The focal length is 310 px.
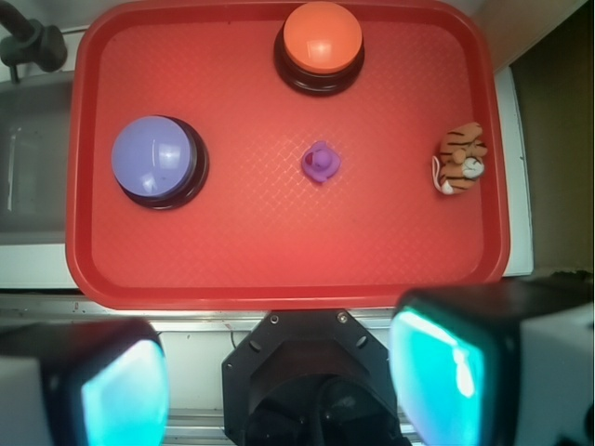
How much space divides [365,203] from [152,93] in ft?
0.759

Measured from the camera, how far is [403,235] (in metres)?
0.286

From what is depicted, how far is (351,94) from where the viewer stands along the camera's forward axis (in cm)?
29.3

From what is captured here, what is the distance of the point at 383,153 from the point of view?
29.0cm

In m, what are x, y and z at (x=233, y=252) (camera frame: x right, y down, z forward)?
(-0.045, 0.023, 0.284)

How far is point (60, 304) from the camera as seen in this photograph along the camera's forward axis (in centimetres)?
28.8

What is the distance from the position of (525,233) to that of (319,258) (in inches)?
8.65

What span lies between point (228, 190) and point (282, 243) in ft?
0.233

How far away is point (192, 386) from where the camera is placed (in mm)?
287

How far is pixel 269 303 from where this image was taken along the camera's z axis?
26.7cm

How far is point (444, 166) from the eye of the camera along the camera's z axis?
0.282 meters

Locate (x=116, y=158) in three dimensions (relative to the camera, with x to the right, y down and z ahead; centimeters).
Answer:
(-14.1, -5.9, 25.5)

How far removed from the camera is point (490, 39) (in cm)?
28.9

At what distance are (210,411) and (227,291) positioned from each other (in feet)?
0.395

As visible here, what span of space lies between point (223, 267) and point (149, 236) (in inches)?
2.96

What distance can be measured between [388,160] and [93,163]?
28.2 centimetres

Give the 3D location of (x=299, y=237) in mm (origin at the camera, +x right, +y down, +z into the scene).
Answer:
(16, 9, 285)

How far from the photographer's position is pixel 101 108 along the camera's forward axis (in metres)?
0.290
